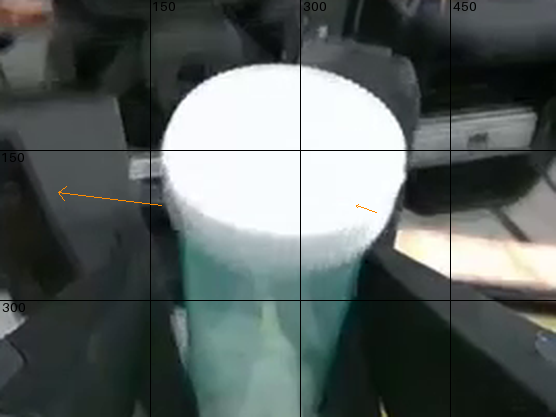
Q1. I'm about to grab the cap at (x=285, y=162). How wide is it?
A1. I'd put it at 2.6 cm.

